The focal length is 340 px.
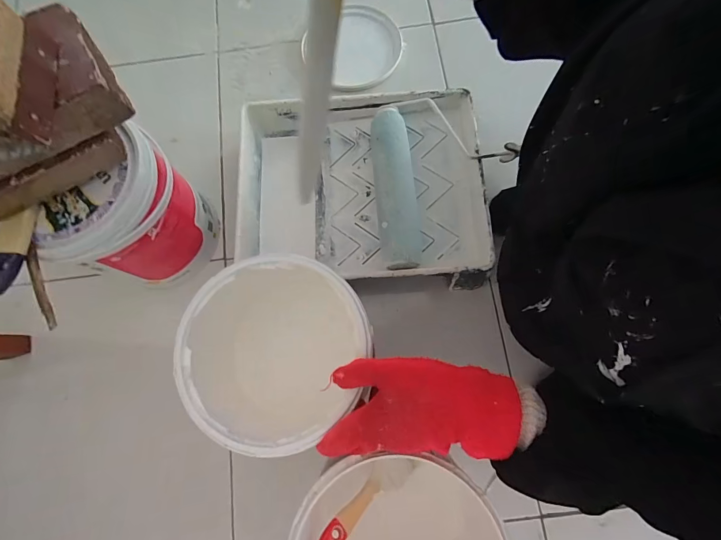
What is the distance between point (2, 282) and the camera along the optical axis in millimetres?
320

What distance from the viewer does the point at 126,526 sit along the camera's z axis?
48.3 cm

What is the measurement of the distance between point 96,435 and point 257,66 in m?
0.669

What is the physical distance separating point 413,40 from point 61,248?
2.052 feet

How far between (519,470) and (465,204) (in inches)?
13.45

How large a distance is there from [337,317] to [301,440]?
0.188 meters

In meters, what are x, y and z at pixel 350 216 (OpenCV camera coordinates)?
(-0.016, -0.082, 0.521)

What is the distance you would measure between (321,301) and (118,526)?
431 millimetres

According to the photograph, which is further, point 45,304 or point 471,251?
point 471,251

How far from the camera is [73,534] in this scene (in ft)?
1.523

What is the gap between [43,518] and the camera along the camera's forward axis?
468 millimetres

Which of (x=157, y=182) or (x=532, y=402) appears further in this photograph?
(x=157, y=182)

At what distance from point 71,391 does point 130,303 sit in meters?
0.153

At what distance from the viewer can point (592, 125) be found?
24.9cm

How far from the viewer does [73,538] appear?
46.2cm

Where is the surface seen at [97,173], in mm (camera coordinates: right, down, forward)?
(-270, -99, 351)

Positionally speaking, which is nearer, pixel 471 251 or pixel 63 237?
pixel 63 237

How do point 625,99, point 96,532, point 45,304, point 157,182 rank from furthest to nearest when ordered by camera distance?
point 96,532
point 157,182
point 45,304
point 625,99

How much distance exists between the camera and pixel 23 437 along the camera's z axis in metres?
0.497

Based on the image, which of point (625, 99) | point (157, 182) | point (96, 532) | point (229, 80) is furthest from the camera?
point (229, 80)

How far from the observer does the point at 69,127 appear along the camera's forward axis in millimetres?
287

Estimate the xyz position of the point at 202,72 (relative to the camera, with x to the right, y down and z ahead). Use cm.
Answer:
(-28.9, -36.2, 62.5)

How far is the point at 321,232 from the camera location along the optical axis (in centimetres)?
52.9
